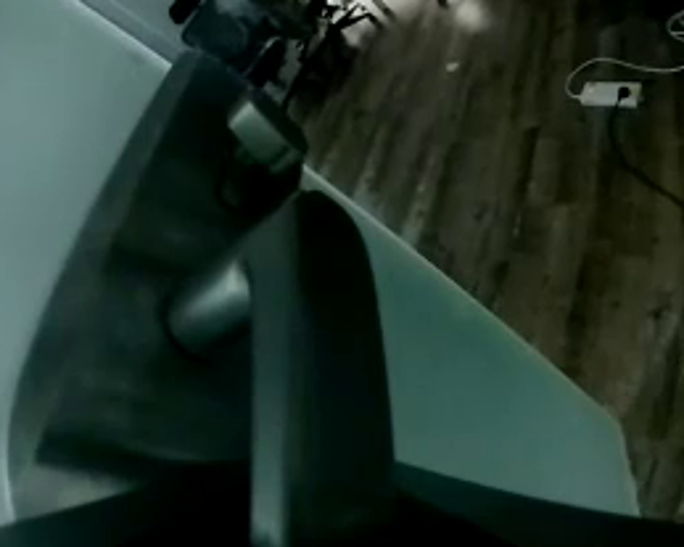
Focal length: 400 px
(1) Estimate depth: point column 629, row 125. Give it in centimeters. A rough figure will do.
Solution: 99 cm
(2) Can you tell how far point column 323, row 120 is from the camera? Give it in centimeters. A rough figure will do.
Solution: 236 cm
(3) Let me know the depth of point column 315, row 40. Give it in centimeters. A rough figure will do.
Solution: 257 cm
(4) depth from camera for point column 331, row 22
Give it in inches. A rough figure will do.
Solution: 100 in
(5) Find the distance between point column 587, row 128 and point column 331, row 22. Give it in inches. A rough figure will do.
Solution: 84 in
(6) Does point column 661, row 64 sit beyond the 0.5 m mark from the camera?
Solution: yes
